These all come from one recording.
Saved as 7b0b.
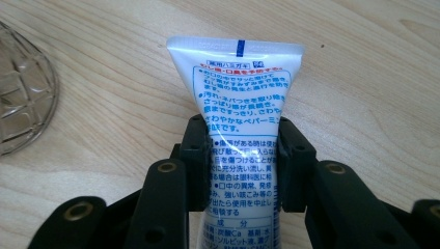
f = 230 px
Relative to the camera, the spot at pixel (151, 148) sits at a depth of 5 inches.
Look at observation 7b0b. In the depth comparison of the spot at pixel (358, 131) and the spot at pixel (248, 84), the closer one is the spot at pixel (248, 84).
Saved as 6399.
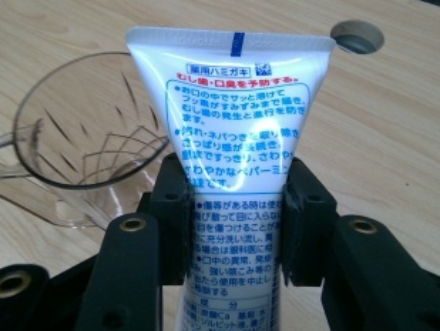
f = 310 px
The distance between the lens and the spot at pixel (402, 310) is 2 inches.
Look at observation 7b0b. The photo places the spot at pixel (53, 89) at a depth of 5 inches.
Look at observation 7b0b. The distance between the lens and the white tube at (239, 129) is 3 inches.
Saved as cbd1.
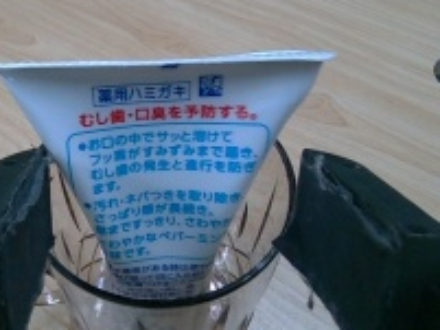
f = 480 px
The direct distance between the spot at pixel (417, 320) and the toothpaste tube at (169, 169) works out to 2 inches.
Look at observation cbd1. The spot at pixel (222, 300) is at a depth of 4 inches.
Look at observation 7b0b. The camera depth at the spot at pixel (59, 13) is 5 inches.
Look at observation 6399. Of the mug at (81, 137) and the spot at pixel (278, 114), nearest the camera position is the spot at pixel (278, 114).
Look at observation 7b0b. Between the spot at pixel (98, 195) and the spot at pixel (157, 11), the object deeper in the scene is the spot at pixel (157, 11).
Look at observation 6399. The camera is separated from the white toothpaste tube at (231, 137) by 3 inches.
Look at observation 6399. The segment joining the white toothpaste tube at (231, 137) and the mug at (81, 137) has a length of 5 inches.
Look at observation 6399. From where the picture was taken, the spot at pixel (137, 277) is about 2 inches away.
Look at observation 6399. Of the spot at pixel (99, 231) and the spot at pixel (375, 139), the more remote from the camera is the spot at pixel (375, 139).
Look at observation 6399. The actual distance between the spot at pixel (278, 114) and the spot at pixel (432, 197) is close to 7 inches.
